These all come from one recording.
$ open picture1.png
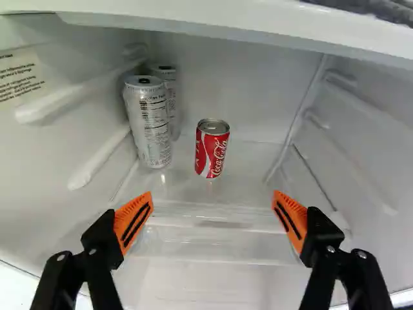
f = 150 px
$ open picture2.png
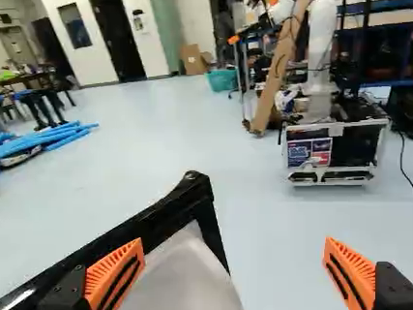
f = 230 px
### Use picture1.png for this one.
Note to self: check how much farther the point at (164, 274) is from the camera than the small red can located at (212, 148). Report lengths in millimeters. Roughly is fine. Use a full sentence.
Relative to the camera, the point at (164, 274) is deeper than the small red can located at (212, 148) by 153 mm.

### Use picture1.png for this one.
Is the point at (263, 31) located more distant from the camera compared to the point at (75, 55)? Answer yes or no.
no

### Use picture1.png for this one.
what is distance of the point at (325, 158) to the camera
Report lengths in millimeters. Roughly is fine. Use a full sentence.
From the look of it, the point at (325, 158) is 313 mm from the camera.

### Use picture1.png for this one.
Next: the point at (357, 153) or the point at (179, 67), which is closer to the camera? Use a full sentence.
Of the point at (179, 67) and the point at (357, 153), the one nearer the lens is the point at (357, 153).

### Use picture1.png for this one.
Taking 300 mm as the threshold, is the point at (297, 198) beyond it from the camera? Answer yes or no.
yes

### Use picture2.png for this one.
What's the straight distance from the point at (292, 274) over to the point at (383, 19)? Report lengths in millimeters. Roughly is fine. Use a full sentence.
Measured in 3D, the distance from the point at (292, 274) to the point at (383, 19) is 1982 mm.

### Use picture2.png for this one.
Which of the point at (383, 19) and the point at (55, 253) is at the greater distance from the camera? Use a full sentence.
Depth comparison of the point at (383, 19) and the point at (55, 253): the farther is the point at (383, 19).

